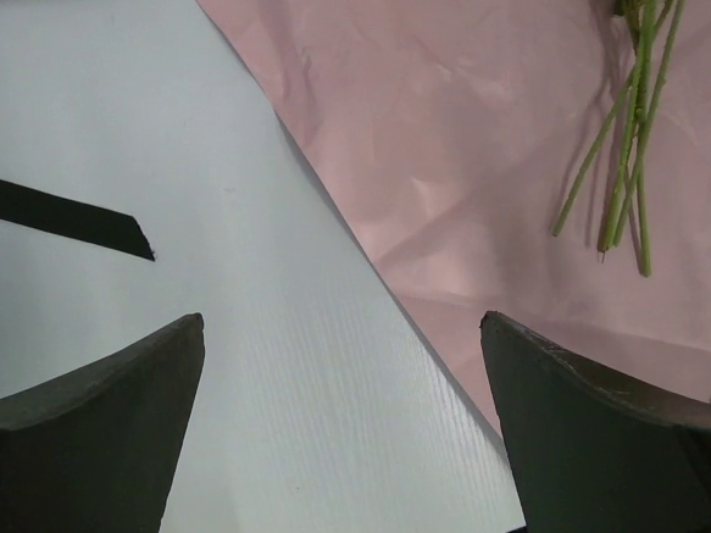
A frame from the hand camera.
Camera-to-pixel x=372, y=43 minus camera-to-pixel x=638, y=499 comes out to 280 millimetres.
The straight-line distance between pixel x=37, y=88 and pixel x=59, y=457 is 328 millimetres.
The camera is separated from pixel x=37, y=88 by 313 millimetres.
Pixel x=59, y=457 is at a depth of 74 millimetres.
